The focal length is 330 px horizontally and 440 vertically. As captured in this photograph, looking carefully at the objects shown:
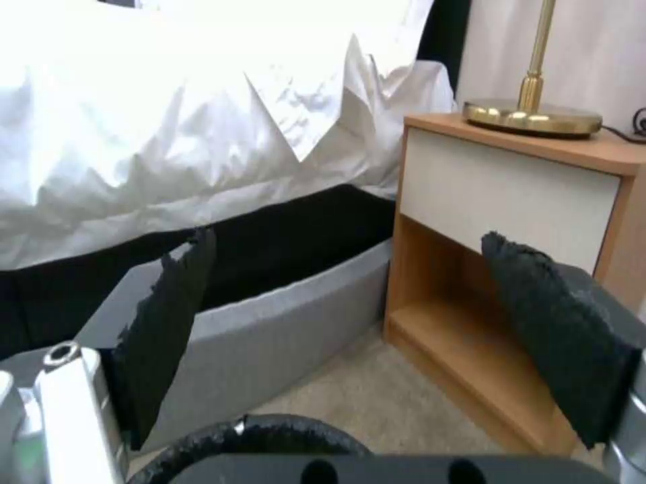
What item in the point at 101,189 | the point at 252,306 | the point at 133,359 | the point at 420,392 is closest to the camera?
the point at 133,359

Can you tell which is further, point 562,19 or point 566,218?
point 562,19

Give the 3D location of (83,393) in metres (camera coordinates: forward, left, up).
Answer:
(0.063, 0.047, -0.022)

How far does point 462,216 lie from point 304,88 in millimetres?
341

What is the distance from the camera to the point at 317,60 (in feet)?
1.643

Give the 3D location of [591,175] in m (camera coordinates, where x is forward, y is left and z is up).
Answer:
(0.444, -0.367, 0.068)

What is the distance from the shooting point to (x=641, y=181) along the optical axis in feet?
1.429

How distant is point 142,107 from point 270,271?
300 mm

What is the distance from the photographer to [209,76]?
48.6cm

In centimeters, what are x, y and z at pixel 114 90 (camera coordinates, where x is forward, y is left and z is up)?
(42.0, 27.1, 14.8)

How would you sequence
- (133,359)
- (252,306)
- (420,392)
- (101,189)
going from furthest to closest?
(420,392) > (252,306) > (101,189) > (133,359)

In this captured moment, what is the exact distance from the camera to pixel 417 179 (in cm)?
68.7

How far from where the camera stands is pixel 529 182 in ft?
1.667

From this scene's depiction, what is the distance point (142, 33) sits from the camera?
1.447 ft

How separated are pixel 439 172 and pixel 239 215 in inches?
15.19

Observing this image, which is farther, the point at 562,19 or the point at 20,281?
the point at 562,19

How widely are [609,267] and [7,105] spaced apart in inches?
30.60

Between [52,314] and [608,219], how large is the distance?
78.2 cm

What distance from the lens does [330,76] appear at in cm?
49.8

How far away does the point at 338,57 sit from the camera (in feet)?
1.611

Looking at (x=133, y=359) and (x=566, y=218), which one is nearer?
(x=133, y=359)

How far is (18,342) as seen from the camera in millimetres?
456

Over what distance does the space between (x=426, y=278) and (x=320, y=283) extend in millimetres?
328
